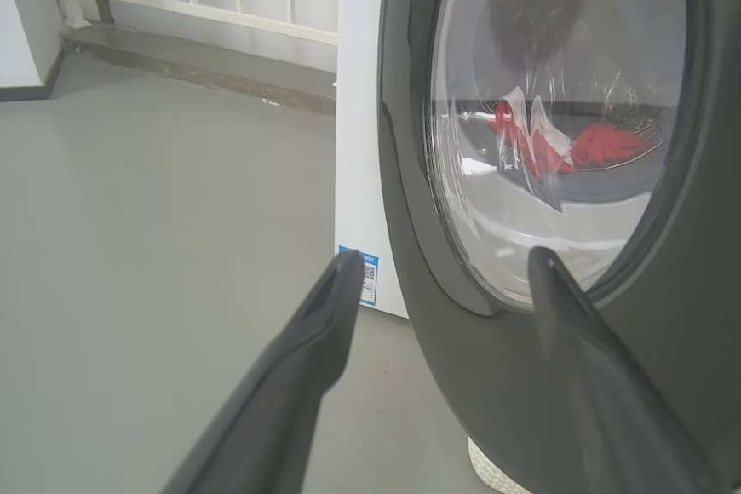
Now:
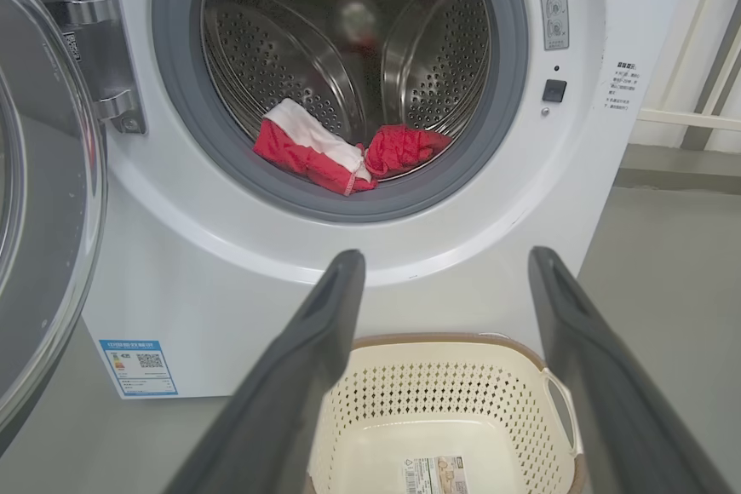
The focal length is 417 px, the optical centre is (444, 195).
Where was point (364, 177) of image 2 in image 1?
[569, 163]
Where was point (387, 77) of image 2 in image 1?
[595, 80]
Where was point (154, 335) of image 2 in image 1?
[376, 252]
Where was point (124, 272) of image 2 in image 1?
[374, 197]
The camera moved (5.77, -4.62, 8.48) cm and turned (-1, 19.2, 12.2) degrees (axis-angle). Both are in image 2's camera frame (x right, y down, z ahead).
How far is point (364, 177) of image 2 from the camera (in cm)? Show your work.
Same point in image 1: (569, 163)
Lens distortion: small
Without the rotation = (569, 163) rotated by (1, -19.2, -12.2) degrees = (417, 147)
Shift in x = 417 − 364 = 53 px
Pixels from centre = 417 − 444 = -27 px
Depth = (focal length × move right − pixels from centre × move ahead) / shift = (417 × 5.77 − (-27) × 8.48) / 53 = (2406.09 − (-228.96)) / 53 = 2635.05 / 53 = 49.7 cm
